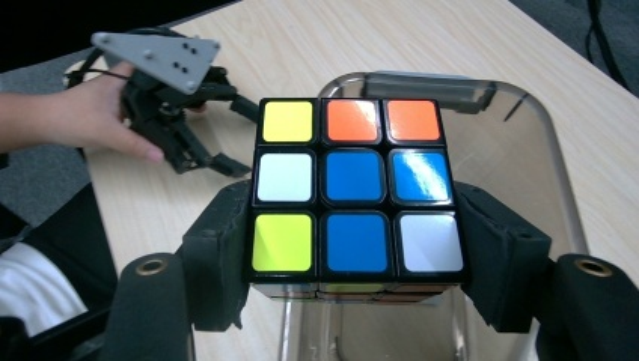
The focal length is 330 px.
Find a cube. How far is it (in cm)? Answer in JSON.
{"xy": [354, 197], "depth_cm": 9.0}
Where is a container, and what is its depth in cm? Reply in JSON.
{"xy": [543, 173], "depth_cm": 21.1}
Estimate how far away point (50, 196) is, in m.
1.036
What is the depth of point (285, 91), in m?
0.406
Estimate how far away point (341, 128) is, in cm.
9.9
